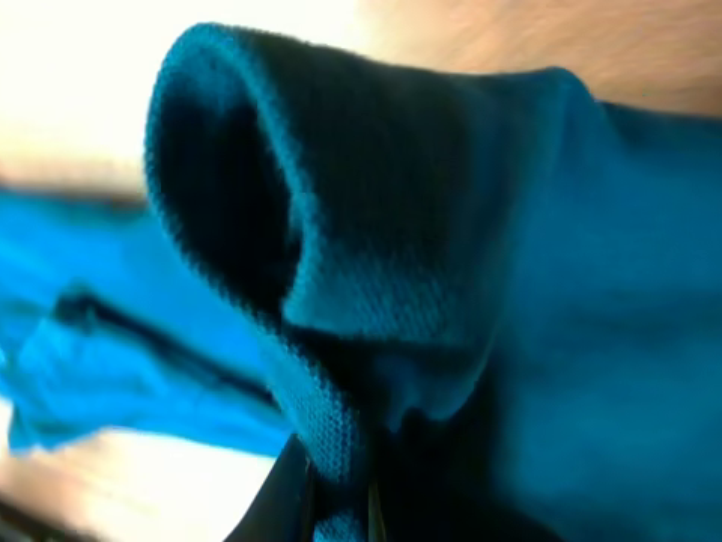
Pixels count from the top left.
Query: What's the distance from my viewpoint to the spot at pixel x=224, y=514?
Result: approximately 35.7 centimetres
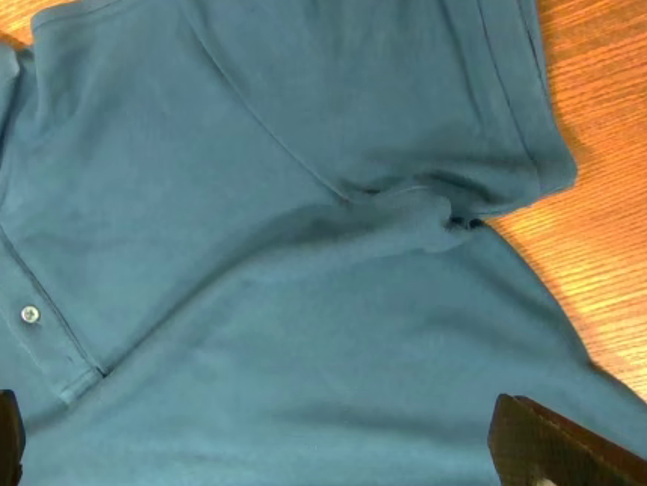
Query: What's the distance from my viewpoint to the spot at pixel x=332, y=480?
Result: approximately 30.4 centimetres
